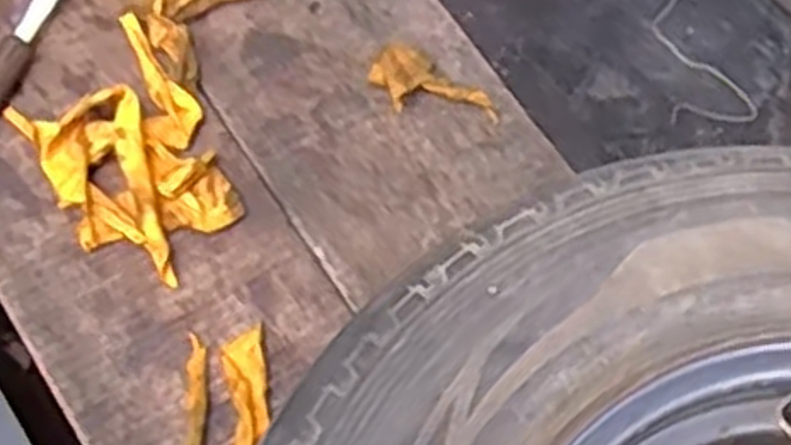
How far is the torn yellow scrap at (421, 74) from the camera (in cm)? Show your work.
Opposite edges: (381, 49), (497, 123)
Physical size ≈ 8.8 cm
Size in the image = √((497 − 381)² + (123 − 49)²) = 138 px
Focal length ≈ 1060 px
Depth = focal length × physical size ÷ size in the image = 1060 × 8.8 ÷ 138 = 67.6 cm
